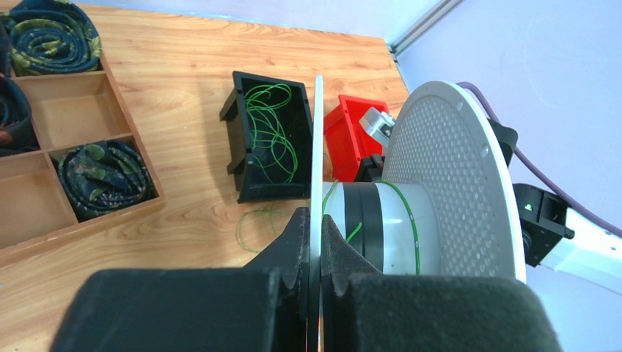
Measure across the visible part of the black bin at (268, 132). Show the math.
True size ≈ 18.2 cm
Edge pixels: (262, 76), (271, 199)
Size in pixels = √((271 − 262)² + (199 − 76)²) = 123 px
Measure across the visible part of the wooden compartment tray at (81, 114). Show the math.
True size ≈ 17.9 cm
Edge pixels: (31, 76), (83, 234)
Size in pixels = √((83 − 31)² + (234 − 76)²) = 166 px
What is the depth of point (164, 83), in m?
0.466
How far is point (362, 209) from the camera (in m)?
0.159
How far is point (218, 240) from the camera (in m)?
0.432
